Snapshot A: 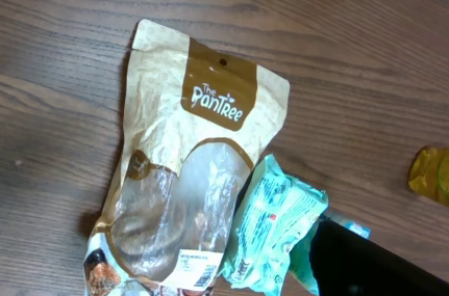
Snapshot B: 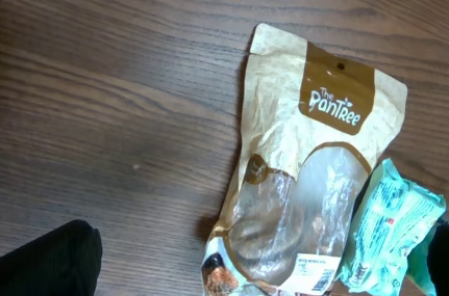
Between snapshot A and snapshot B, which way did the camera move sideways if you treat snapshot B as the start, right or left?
right
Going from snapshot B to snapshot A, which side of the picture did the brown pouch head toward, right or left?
left
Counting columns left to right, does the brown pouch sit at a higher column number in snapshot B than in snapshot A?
yes
